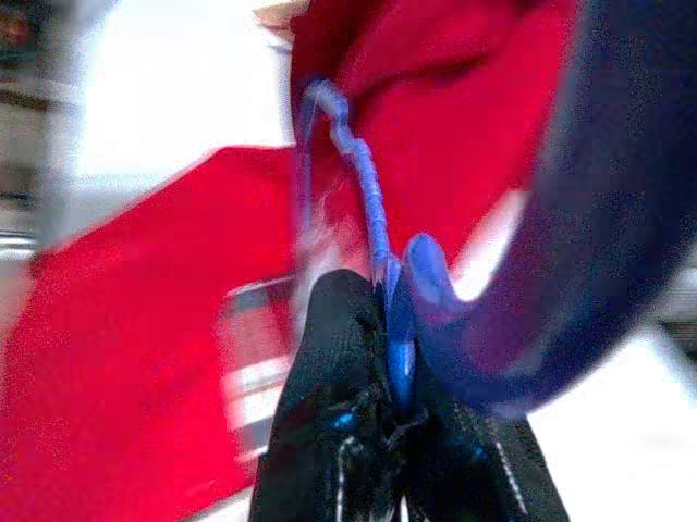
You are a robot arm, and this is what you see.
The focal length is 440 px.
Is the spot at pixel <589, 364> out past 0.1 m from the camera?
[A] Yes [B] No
[B] No

